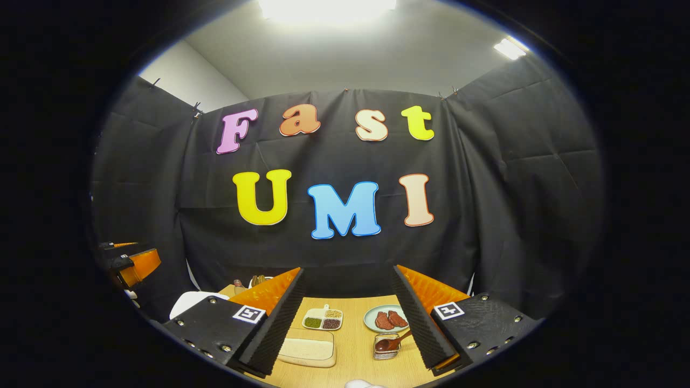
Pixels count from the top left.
Operator: Please tell me the depth of the spot at (297,144) as seen from the camera. I need it in centimeters. A rough figure will do. Format: JSON
Robot: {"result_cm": 87}
Operator: Estimate the camera's range to the spot at (428,111). I need it in centimeters. A rough figure will do. Format: JSON
Robot: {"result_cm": 96}
Operator: between the spot at (464,216) and the spot at (356,301) which is further from camera
Format: JSON
Robot: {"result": "spot at (464,216)"}
Operator: Distance from the spot at (468,182) to the spot at (297,144), in centimeters? A rough figure will do. Format: JSON
Robot: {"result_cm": 100}
Operator: Less than 200 centimetres from the camera: is that where the spot at (295,171) is? Format: JSON
Robot: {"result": true}
Operator: In this picture, how far from the camera is the spot at (227,257), in centimeters? A rough figure will do. Format: JSON
Robot: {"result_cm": 79}
Operator: Need depth of the spot at (468,182) from the camera. I need it in centimeters. A rough figure will do. Format: JSON
Robot: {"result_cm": 83}
